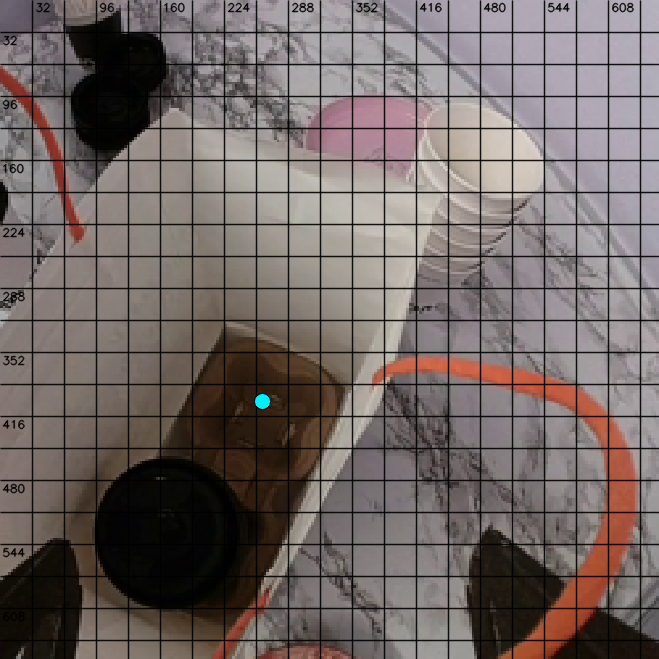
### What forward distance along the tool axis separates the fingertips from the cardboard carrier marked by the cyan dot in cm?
25.6 centimeters

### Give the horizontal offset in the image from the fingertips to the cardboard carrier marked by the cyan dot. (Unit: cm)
left: 0.7 centimeters

